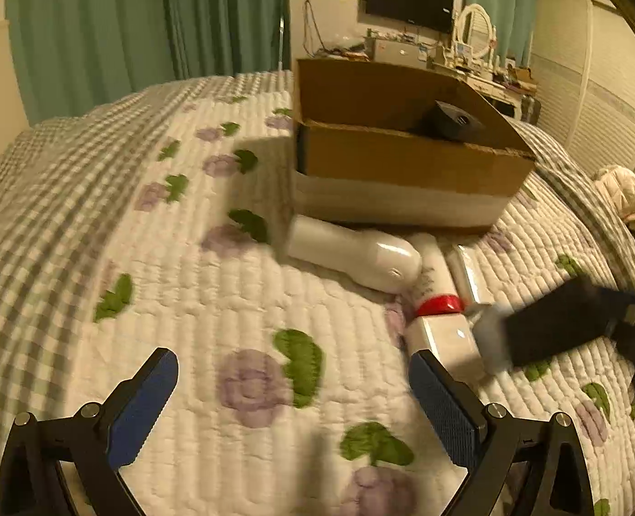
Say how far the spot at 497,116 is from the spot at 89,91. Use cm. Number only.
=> 146.6
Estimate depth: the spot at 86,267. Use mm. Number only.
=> 164
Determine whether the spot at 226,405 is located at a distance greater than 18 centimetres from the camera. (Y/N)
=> N
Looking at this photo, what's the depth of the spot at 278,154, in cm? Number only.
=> 31.3
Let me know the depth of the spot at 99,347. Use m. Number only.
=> 0.138
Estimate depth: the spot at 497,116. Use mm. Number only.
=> 230
